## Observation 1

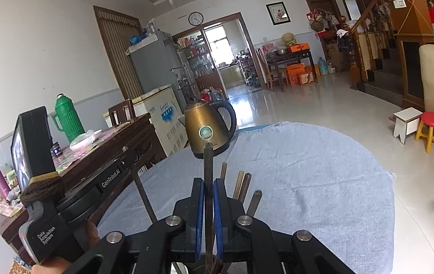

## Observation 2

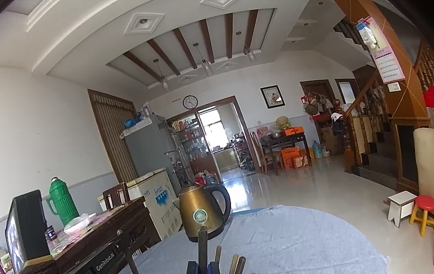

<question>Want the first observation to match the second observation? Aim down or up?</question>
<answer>Up</answer>
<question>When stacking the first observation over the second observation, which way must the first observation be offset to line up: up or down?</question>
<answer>Down</answer>
